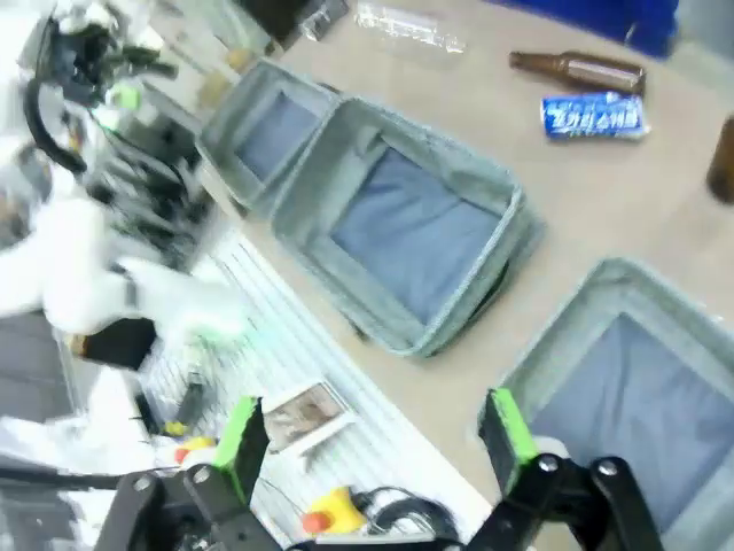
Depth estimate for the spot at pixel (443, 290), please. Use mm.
496 mm

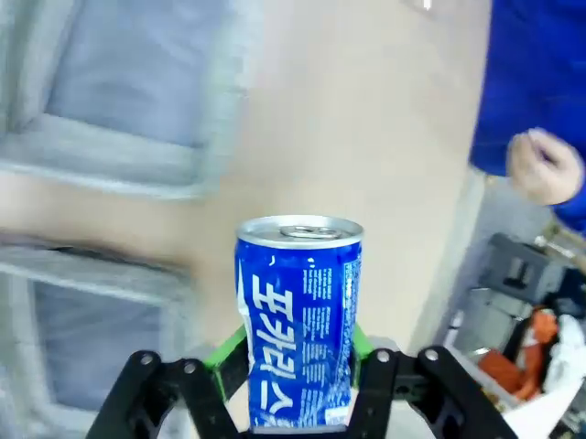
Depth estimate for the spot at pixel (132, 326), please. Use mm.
324 mm

